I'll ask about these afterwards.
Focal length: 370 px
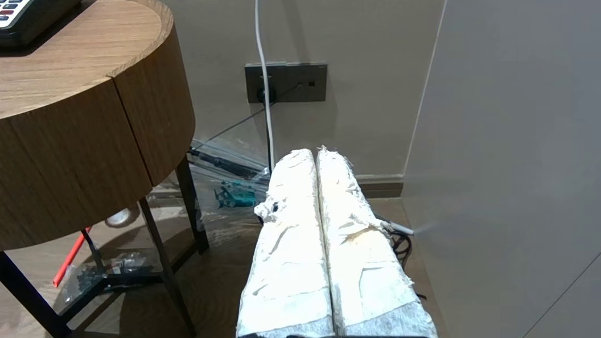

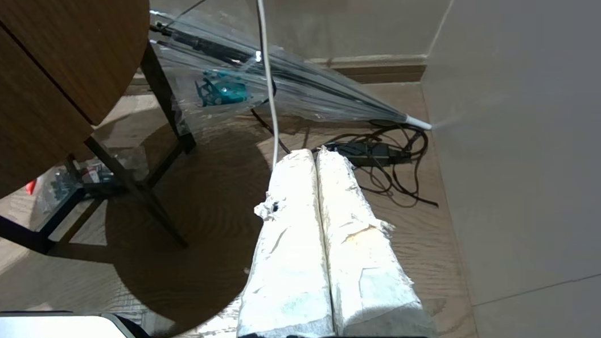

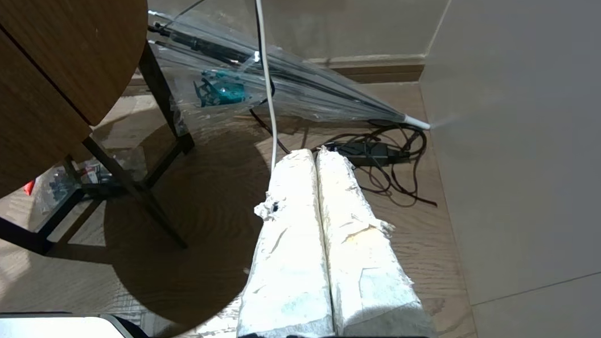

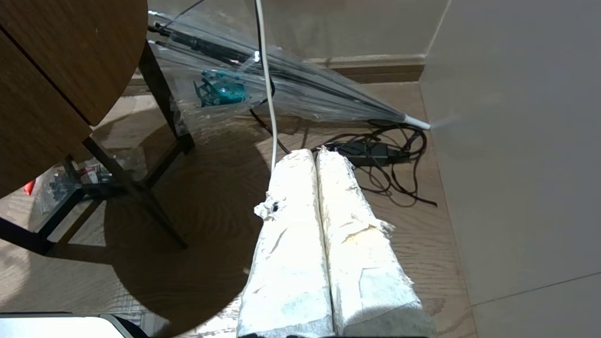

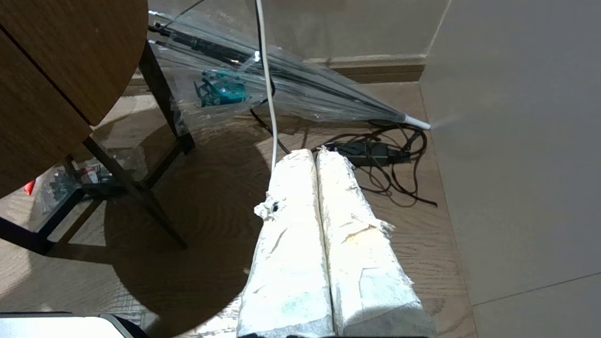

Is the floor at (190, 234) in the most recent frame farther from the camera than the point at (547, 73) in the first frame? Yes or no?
Yes.

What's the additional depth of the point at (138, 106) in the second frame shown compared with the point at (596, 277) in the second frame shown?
18.4 inches.

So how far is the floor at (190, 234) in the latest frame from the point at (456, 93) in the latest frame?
22.7 inches.

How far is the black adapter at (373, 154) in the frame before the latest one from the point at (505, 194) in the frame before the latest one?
11.6 inches.

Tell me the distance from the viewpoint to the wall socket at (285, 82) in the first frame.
31.5 inches.

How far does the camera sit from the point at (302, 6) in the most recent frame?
27.4 inches.

